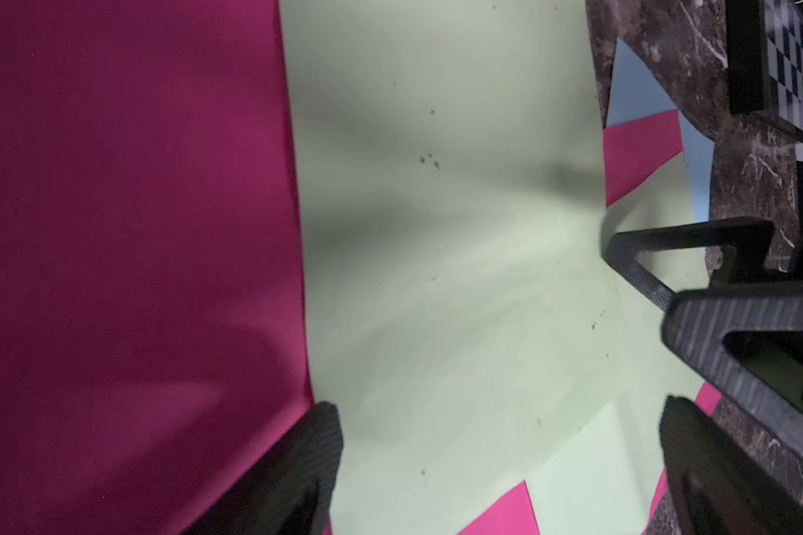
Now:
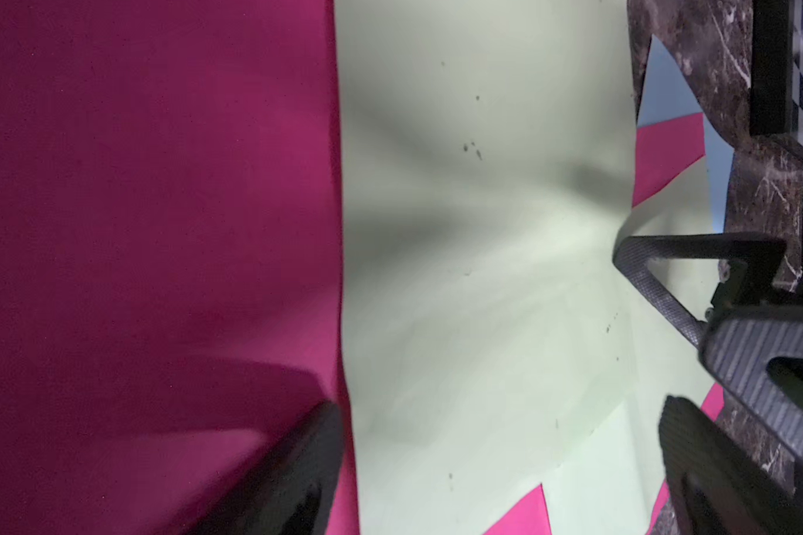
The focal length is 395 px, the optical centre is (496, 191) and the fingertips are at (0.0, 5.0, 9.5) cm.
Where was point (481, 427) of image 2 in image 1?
[455, 426]
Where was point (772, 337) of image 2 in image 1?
[725, 313]
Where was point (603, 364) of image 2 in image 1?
[590, 362]
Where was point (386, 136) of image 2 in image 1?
[341, 151]
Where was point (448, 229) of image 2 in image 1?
[410, 238]
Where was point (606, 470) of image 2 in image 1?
[595, 466]
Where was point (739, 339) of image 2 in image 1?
[695, 318]
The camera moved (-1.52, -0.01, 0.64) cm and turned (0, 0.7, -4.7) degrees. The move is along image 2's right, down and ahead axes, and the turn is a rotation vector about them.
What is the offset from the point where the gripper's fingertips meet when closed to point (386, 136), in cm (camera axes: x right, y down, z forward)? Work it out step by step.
Same point in image 1: (341, 151)
Lens distortion: small
Corrected for the turn = (341, 151) rotated by (0, -0.7, 4.7) degrees = (339, 138)
Shift in x = 339 - 386 = -47 px
Pixels from centre = 339 - 496 = -157 px
Depth = (focal length · move right - pixels from centre · move ahead) / shift = (395 · (-1.52) - (-157) · 0.64) / (-47) = (-600.4 - (-100.48)) / (-47) = -499.92 / (-47) = 10.6 cm
Right of the camera = (x - centre x) · depth / focal length = (386 - 496) · 10.6 / 395 = -3.0 cm
Down from the camera = (y - centre y) · depth / focal length = (136 - 191) · 10.6 / 395 = -1.5 cm
From the fingertips = (right, down, depth) - fingertips = (-3.0, -1.5, 10.6) - (0.0, 5.0, 9.5) = (-3.0, -6.5, 1.1) cm
Between the fingers? no
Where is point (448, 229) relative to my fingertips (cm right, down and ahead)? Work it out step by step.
Same point in image 1: (410, 238)
Lens distortion: small
Corrected for the turn = (410, 238) rotated by (0, -0.7, 4.7) degrees = (401, 231)
Shift in x = 401 - 448 = -47 px
Pixels from centre = 401 - 496 = -95 px
Depth = (focal length · move right - pixels from centre · move ahead) / shift = (395 · (-1.52) - (-95) · 0.64) / (-47) = (-600.4 - (-60.8)) / (-47) = -539.6 / (-47) = 11.5 cm
Right of the camera = (x - centre x) · depth / focal length = (448 - 496) · 11.5 / 395 = -1.4 cm
Down from the camera = (y - centre y) · depth / focal length = (229 - 191) · 11.5 / 395 = 1.1 cm
From the fingertips = (right, down, depth) - fingertips = (-1.4, 1.1, 11.5) - (0.0, 5.0, 9.5) = (-1.4, -3.9, 2.0) cm
Between the fingers? no
